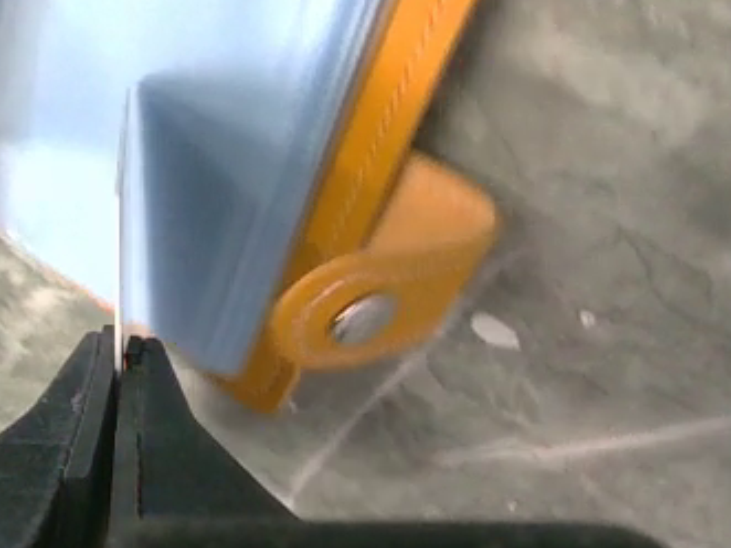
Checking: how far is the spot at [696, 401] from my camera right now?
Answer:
Its depth is about 0.169 m.
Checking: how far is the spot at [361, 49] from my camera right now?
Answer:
Its depth is about 0.144 m.
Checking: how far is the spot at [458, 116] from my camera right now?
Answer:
Its depth is about 0.157 m.
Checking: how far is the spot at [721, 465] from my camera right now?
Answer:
Its depth is about 0.173 m.
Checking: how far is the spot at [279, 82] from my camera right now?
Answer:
Its depth is about 0.150 m.
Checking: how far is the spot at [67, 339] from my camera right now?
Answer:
Its depth is about 0.212 m.
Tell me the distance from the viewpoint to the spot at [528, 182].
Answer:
Around 0.159 m.
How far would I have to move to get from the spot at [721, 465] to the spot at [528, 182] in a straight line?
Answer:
I'd say 0.057 m.
